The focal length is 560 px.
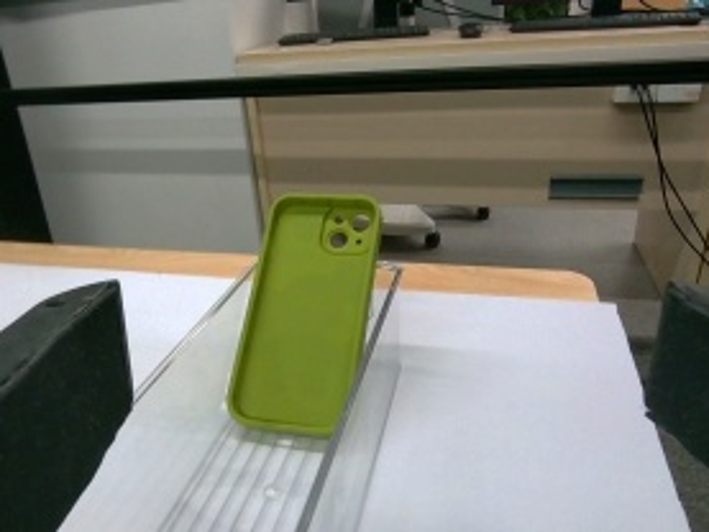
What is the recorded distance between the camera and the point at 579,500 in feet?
0.88

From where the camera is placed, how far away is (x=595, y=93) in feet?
4.31

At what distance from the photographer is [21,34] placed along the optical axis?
1570 mm

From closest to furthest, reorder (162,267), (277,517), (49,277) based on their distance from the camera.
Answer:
1. (277,517)
2. (49,277)
3. (162,267)

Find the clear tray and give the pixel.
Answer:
(359, 382)

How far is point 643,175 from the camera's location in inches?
53.93

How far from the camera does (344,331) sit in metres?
0.33

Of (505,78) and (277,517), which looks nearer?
(277,517)

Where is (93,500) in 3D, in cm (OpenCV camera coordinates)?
(-10.4, 9.3, 21.7)

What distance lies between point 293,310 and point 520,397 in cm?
14.8

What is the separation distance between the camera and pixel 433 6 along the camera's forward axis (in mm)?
1935

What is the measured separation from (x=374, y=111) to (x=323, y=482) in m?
1.36

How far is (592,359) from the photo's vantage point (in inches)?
14.55

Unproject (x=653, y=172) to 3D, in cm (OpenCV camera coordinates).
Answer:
(72.3, -22.6, 136.1)

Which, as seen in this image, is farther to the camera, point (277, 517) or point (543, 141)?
point (543, 141)

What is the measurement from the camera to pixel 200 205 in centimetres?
169.1

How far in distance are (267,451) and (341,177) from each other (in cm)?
131.4

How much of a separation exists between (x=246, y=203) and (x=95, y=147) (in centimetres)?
50.8
